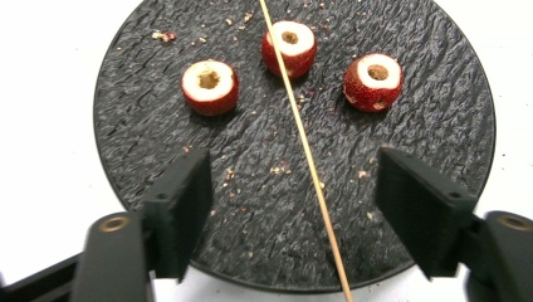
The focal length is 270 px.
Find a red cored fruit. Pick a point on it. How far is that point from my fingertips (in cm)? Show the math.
Where the fingertips would meet: at (290, 169), depth ~ 11.4 cm
Red cored fruit: at (372, 74), depth ~ 14.7 cm
Ahead = object depth - fingertip depth = 14.7 - 11.4 = 3.3 cm
Right of the fingertips ~ 4.8 cm
Down from the fingertips ~ -4.9 cm
Distance = sqrt(ahead**2 + right**2 + down**2) = sqrt(3.3**2 + 4.8**2 + (-4.9)**2) = 7.6 cm
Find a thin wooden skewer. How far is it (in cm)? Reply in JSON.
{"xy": [340, 264], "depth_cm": 10.8}
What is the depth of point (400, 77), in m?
0.141
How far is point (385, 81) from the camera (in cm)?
13.8
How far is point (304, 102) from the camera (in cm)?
15.7
